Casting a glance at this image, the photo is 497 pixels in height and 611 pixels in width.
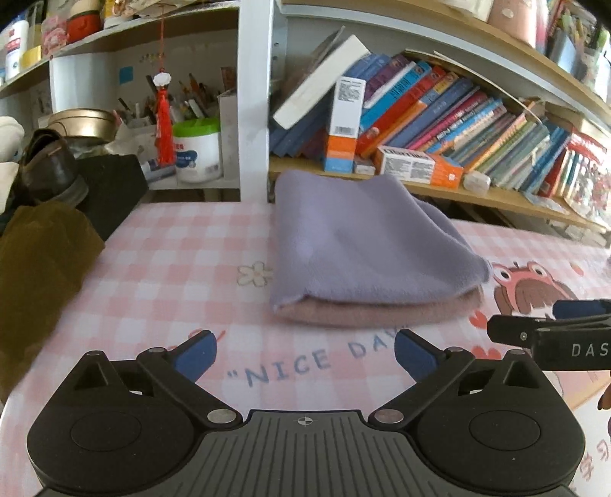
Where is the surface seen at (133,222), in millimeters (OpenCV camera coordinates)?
(-241, -57, 344)

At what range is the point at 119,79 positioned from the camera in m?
0.484

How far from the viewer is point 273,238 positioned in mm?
331

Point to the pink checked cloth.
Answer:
(172, 268)

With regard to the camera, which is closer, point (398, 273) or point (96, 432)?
point (96, 432)

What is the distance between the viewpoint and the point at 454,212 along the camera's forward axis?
637 mm

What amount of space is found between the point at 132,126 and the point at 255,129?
34.2cm

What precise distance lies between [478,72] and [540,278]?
482mm

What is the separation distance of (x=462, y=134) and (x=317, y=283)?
42.1 centimetres

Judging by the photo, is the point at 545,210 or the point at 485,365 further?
the point at 545,210

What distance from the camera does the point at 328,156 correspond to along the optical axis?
392 millimetres

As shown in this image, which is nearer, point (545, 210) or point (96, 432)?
point (96, 432)

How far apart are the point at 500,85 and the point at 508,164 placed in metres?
0.233

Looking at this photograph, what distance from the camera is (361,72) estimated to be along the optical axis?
364 mm

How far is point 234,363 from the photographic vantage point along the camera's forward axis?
19.8cm

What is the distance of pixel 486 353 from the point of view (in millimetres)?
214

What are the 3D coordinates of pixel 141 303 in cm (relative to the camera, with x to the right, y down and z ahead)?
(-15.4, 3.7, 23.4)

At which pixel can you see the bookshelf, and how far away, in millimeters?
(439, 115), 397 millimeters

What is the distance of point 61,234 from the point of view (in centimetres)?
20.5

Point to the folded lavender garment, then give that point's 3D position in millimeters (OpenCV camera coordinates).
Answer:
[367, 245], at (53, -16, 246)
